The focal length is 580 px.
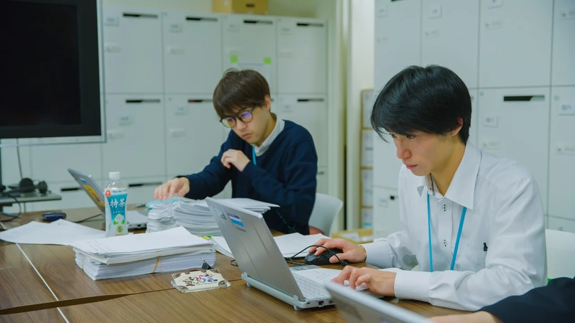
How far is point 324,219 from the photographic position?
2469 millimetres

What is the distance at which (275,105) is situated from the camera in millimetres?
4469

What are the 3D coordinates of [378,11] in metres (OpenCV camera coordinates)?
(0.60, -0.99, 3.83)

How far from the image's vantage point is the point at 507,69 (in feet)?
9.95

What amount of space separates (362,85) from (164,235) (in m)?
3.14

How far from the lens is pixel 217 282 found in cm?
145

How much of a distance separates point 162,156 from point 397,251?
2.77 meters

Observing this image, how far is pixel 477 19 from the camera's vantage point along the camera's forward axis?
3160 millimetres

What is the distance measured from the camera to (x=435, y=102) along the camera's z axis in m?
1.33

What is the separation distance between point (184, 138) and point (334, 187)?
130cm

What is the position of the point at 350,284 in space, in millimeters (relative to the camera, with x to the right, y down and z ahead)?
(139, 273, 1289)

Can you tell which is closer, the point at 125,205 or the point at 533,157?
the point at 125,205

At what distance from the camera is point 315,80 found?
15.2 ft

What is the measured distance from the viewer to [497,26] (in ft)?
10.0

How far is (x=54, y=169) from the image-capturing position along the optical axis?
3.80 m

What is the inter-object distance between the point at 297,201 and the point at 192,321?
3.19 ft

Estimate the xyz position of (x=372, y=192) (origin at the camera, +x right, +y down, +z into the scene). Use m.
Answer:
(0.66, 0.24, 4.51)

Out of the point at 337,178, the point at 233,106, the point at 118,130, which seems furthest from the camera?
the point at 337,178

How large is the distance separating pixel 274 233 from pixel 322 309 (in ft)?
2.68

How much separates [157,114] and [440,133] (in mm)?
3038

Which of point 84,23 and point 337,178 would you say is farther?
point 337,178

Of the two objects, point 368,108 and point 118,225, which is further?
point 368,108

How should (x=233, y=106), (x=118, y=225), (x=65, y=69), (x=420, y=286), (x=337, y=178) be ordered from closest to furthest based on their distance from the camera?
(x=420, y=286)
(x=118, y=225)
(x=233, y=106)
(x=65, y=69)
(x=337, y=178)
